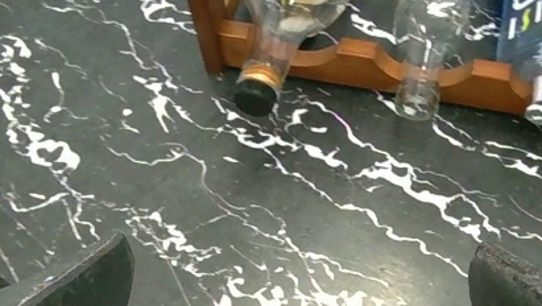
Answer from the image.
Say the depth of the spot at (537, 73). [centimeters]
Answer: 38.5 centimeters
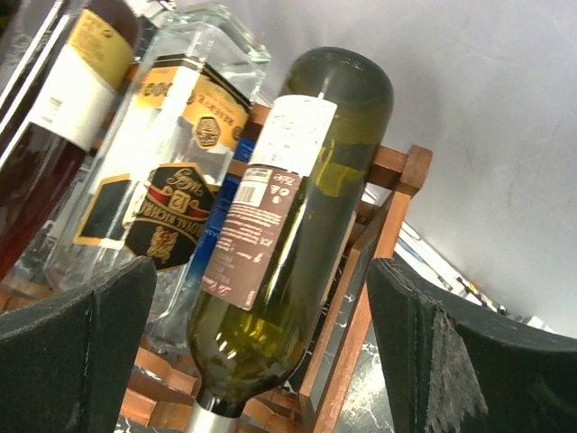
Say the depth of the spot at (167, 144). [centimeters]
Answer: 22.1 centimeters
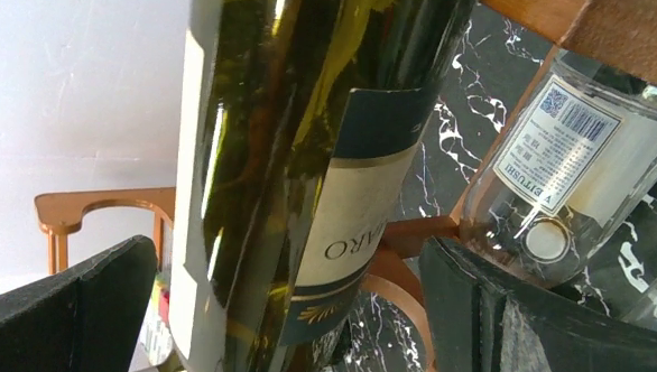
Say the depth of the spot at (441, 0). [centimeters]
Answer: 10.6 centimeters
